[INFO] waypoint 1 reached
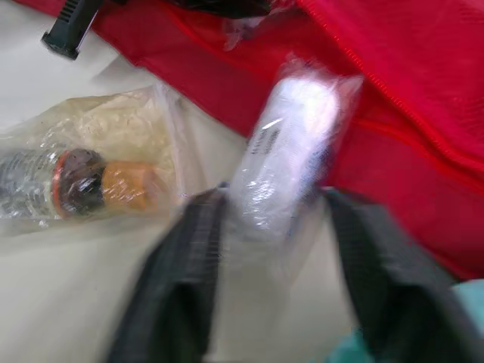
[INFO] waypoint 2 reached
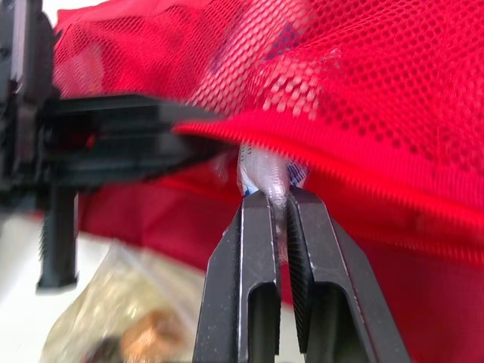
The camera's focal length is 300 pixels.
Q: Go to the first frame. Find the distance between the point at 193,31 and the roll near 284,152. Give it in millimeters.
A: About 88 mm
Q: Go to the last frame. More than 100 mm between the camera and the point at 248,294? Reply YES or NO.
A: NO
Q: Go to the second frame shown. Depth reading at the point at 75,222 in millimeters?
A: About 119 mm
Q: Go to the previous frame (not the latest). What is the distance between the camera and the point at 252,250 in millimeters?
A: About 97 mm
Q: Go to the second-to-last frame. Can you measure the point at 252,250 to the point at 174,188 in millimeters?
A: About 42 mm
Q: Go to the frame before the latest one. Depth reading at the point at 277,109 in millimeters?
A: About 110 mm
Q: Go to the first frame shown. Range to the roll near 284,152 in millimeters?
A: About 103 mm
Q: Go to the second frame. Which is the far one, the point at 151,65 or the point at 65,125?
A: The point at 151,65
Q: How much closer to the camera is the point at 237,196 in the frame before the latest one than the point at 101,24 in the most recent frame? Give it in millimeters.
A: 76 mm
